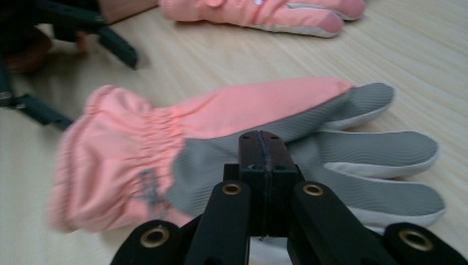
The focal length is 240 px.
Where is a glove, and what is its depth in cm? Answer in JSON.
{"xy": [314, 18], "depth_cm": 21.8}
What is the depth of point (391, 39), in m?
0.217
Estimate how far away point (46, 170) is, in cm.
19.0
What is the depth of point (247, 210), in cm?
6.2
